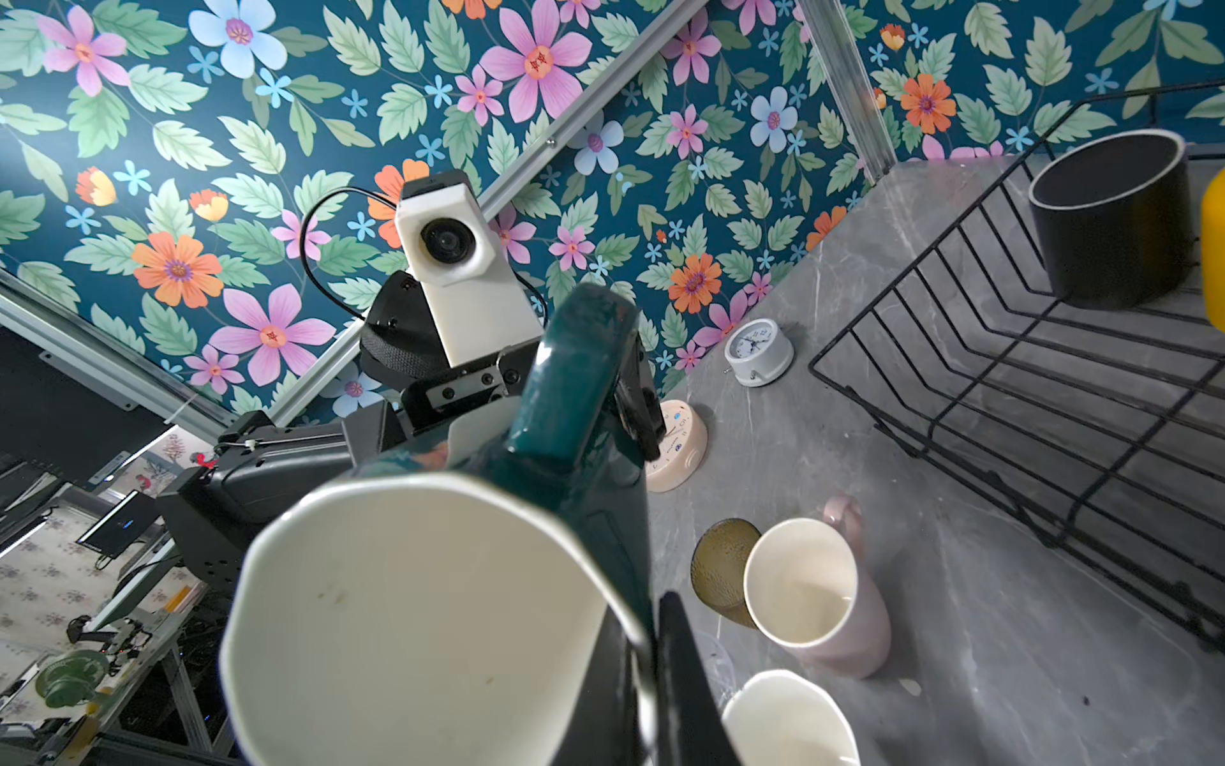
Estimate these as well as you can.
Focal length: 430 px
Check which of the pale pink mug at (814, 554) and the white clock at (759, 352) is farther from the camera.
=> The white clock
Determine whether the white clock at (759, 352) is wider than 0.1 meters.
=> No
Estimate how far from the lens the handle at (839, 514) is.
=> About 0.316 meters
